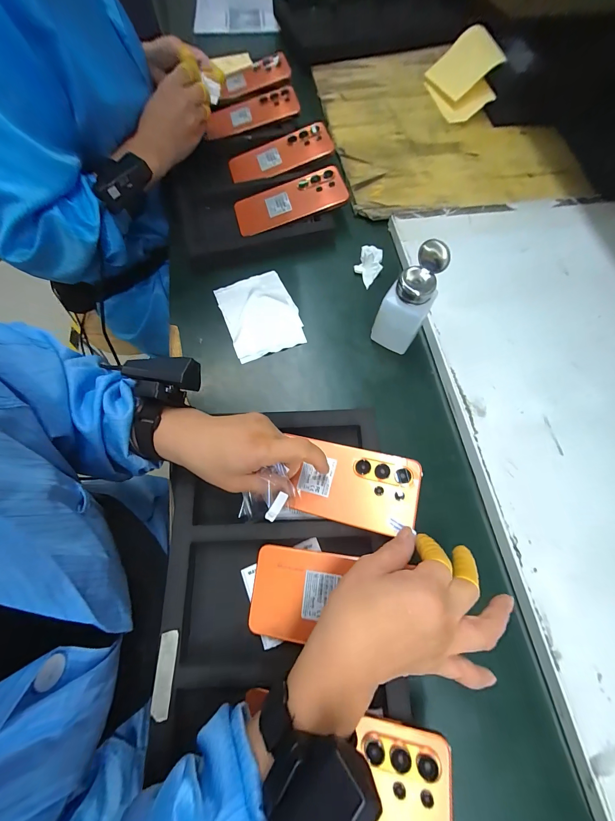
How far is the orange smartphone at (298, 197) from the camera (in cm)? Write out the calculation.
Edge pixels: (237, 222), (345, 182)
Real size across the line of sight ≈ 17.6 cm
Apparent size = √((345 - 237)² + (222 - 182)²) = 115 px
Focal length ≈ 300 px
Depth = focal length × real size / apparent size = 300 × 17.6 / 115 = 45.9 cm
